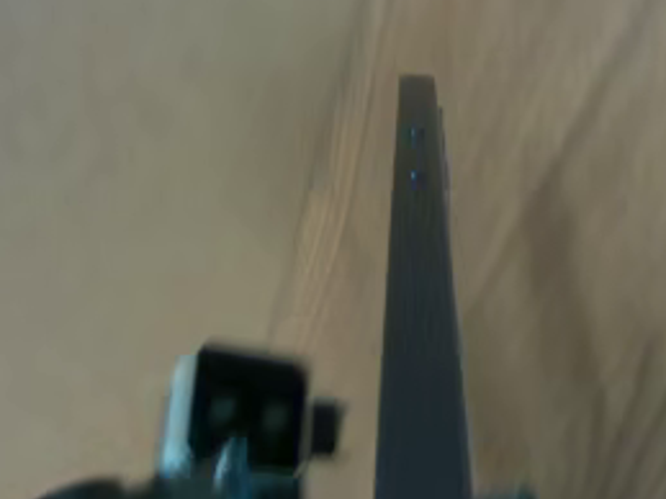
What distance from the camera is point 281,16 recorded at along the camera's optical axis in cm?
46.3

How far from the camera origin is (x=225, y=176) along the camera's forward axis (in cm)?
53.9

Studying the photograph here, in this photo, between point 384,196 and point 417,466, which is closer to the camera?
point 417,466

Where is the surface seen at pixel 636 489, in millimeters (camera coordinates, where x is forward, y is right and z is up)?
(379, 146, -116)

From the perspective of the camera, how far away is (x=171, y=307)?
0.619 metres

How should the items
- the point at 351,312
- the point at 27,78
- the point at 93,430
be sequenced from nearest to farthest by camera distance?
the point at 27,78, the point at 351,312, the point at 93,430

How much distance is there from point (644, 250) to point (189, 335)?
0.401 m

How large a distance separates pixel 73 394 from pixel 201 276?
0.458 ft

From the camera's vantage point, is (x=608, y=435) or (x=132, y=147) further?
(x=132, y=147)

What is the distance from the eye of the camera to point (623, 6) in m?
0.325

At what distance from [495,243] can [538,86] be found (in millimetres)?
90

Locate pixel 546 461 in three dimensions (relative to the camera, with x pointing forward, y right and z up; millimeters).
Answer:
(435, 116, -115)

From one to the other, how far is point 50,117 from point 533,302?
0.851ft

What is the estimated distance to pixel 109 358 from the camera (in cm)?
63.2

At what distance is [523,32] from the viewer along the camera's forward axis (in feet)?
1.238

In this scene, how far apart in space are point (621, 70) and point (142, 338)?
41.4cm

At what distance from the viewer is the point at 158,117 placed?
477 millimetres

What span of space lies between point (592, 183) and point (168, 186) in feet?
0.871

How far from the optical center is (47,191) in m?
0.483

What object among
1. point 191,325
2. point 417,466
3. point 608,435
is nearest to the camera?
point 417,466

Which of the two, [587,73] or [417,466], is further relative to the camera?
[587,73]

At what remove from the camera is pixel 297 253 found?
637 mm

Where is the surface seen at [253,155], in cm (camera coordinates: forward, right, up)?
(53.6, -4.7, 5.7)
